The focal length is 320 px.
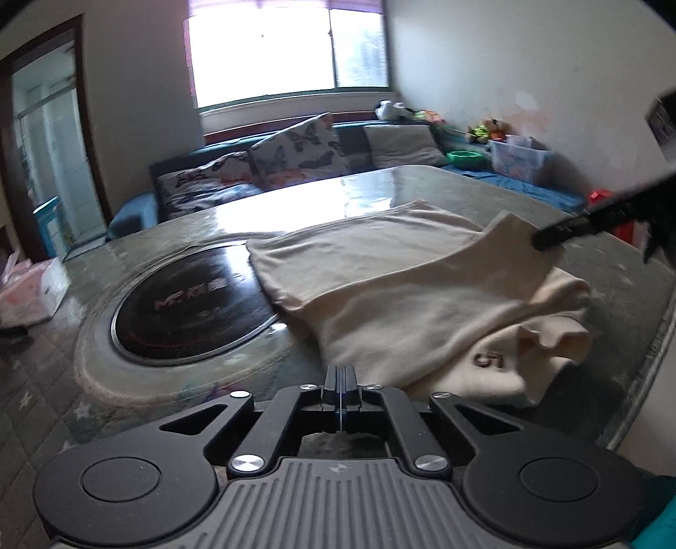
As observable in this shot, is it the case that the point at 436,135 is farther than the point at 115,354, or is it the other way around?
the point at 436,135

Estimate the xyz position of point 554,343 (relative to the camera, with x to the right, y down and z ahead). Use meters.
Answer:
(0.154, 0.032, 0.186)

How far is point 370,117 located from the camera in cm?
245.6

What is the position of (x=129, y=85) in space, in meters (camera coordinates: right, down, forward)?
(-1.335, -1.357, 1.306)

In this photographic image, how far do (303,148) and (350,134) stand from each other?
42.7 centimetres

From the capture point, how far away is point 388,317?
231 millimetres

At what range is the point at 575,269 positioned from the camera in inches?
11.55

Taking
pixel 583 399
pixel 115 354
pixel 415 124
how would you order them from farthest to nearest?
pixel 415 124, pixel 115 354, pixel 583 399

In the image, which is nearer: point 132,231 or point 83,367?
point 83,367

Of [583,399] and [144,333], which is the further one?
[144,333]

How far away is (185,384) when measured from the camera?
20.7 centimetres

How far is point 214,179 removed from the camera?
1685 mm

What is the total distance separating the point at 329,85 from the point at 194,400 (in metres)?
3.17

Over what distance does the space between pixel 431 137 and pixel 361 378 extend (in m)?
2.52

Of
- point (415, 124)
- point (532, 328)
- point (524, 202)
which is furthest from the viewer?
point (415, 124)

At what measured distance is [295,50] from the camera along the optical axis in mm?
2218

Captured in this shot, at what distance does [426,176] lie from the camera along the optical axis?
65.2cm

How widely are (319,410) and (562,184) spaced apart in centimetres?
234.3

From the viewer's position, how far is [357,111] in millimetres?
2486

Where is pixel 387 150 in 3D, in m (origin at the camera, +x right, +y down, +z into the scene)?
(0.354, -1.103, 2.140)

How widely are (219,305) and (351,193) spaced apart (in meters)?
0.37

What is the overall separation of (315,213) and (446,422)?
1.475 ft

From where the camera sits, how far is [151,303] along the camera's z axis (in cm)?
31.2
